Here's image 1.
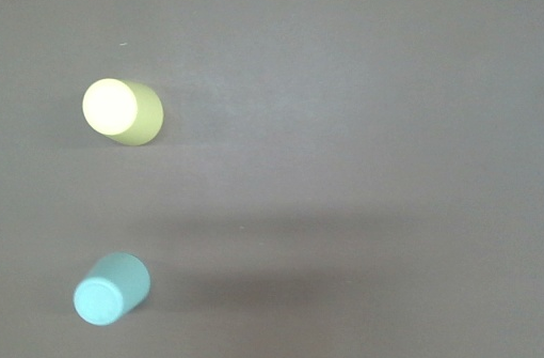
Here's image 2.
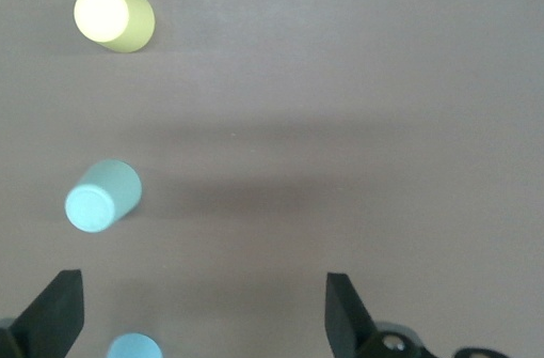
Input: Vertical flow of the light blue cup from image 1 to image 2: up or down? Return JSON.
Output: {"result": "up"}
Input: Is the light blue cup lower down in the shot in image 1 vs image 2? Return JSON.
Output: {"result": "yes"}
